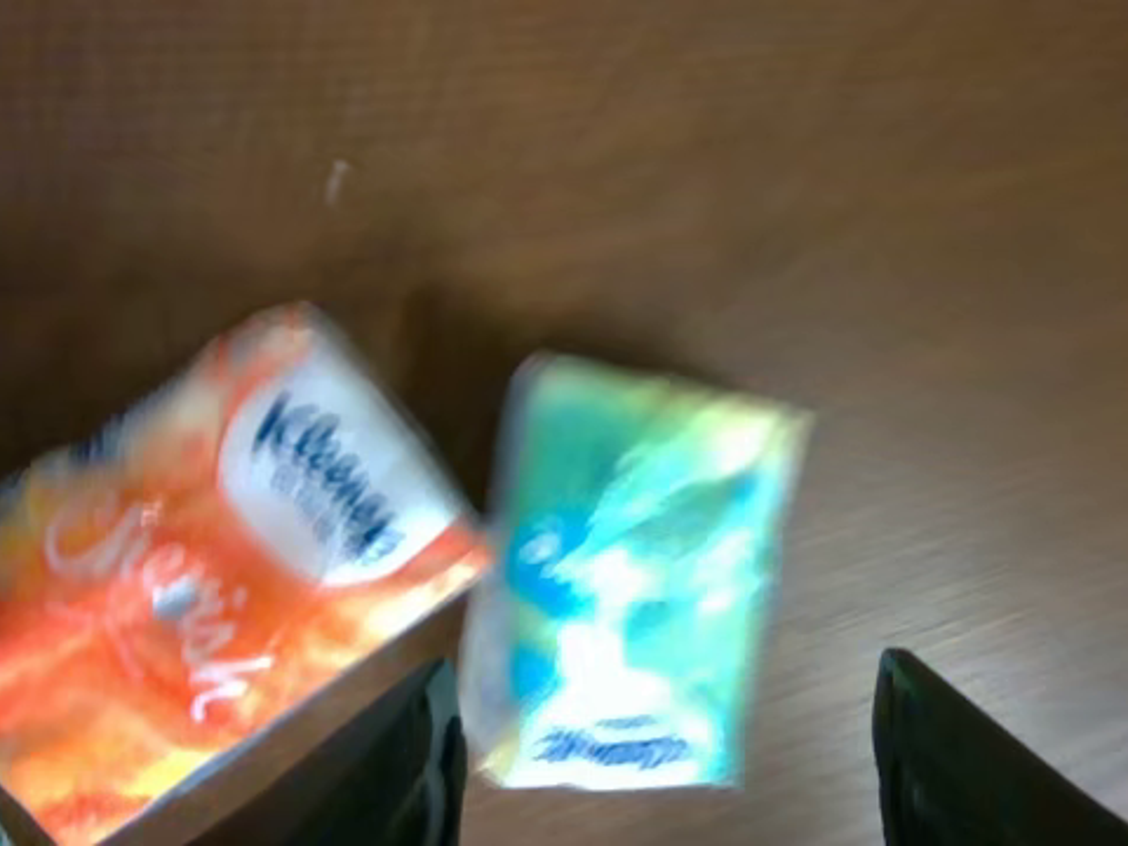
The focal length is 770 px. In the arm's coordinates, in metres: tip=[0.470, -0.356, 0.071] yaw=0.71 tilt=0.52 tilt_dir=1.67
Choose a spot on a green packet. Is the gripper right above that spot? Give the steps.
Green packet: pixel (647, 459)
Going straight down, the gripper lands at: (594, 608)
Gap right in the image ≈ 0.010 m
Gap up in the image ≈ 0.026 m
Image right, in the arm's axes = (cos(yaw), sin(yaw)) = (cos(0.71), sin(0.71)) = (0.758, 0.652)
Image up, in the arm's axes = (-sin(yaw), cos(yaw)) = (-0.652, 0.758)
Move = gap right * image right + gap up * image up = 0.010 * (0.758, 0.652) + 0.026 * (-0.652, 0.758) = (-0.009, 0.026) m
Goal = tip + move = (0.470, -0.356) + (-0.009, 0.026) = (0.461, -0.330) m
Length of the move = sqrt((-0.009)^2 + 0.026^2) = 0.028 m
Lined up (within 0.02 m)? 0.028 >= 0.02, so no
